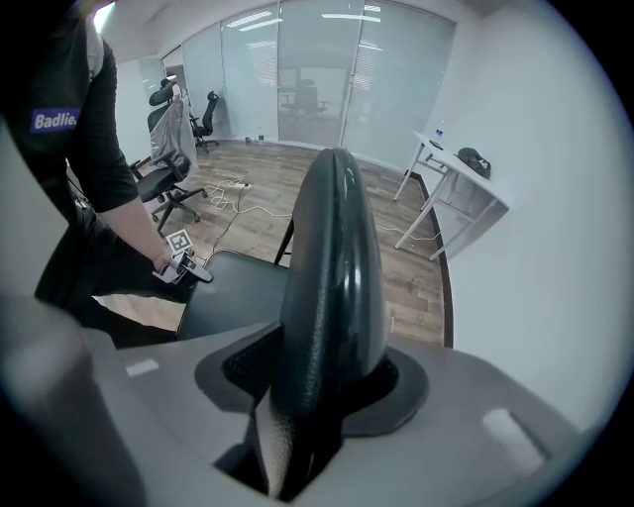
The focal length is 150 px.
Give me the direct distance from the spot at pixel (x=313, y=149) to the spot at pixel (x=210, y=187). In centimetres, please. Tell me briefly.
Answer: The distance from the spot at pixel (x=313, y=149) to the spot at pixel (x=210, y=187) is 173.2 cm.
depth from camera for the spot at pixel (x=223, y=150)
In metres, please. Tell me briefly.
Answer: The depth of the spot at pixel (x=223, y=150) is 2.289 m.
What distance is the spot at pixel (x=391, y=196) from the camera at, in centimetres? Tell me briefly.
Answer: From the lens, the spot at pixel (x=391, y=196) is about 164.3 cm away.
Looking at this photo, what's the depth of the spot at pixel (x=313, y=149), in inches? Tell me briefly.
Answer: The distance between the lens and the spot at pixel (x=313, y=149) is 89.3 in.
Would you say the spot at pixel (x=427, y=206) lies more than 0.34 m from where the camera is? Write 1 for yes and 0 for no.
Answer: 1
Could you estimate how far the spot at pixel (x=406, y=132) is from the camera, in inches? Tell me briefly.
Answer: The camera is separated from the spot at pixel (x=406, y=132) by 63.7 in.
